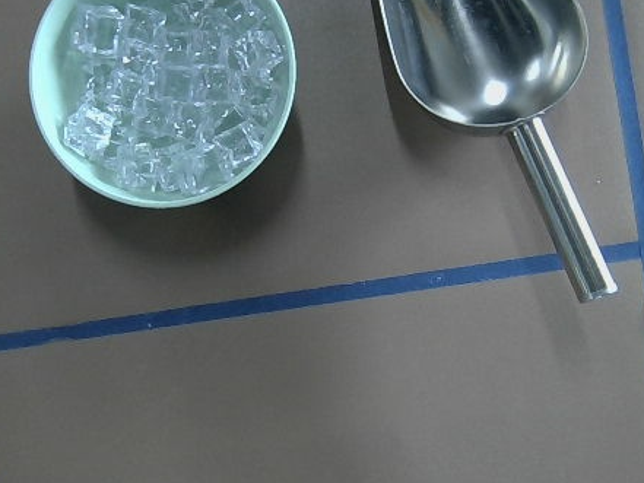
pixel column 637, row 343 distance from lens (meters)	0.38
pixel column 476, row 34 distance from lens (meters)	0.36
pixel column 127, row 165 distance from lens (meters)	0.36
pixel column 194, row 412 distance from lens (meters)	0.39
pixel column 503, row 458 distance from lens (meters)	0.38
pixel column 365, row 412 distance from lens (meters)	0.39
